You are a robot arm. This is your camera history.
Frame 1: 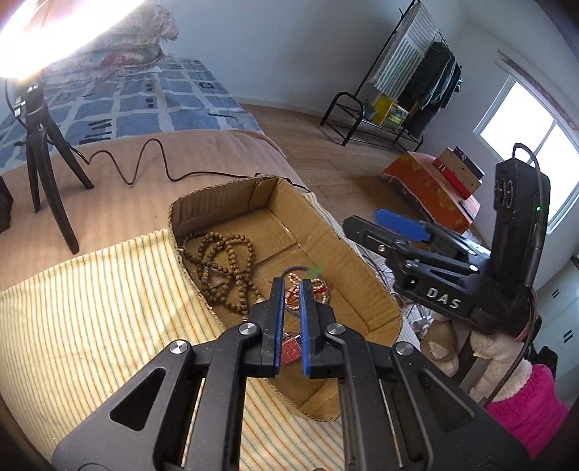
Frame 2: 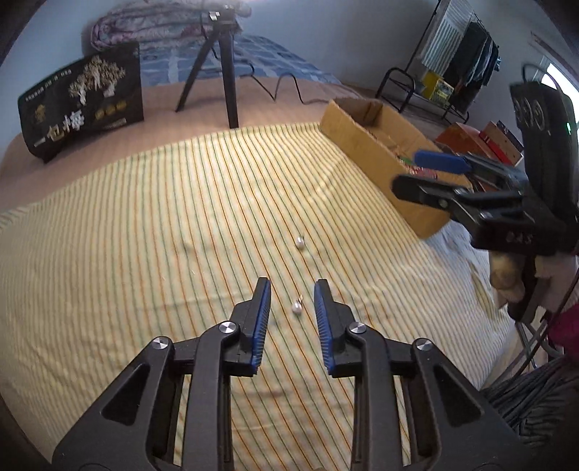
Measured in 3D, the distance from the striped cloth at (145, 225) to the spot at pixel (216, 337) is 17.2 cm.
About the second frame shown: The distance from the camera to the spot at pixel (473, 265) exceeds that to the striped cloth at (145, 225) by 8.6 cm.
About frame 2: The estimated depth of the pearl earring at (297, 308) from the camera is 17.9 cm.
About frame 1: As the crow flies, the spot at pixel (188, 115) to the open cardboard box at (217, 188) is 38.6 cm.
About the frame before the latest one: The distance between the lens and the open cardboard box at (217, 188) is 24.7 cm.
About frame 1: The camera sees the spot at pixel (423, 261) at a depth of 12.0 cm.
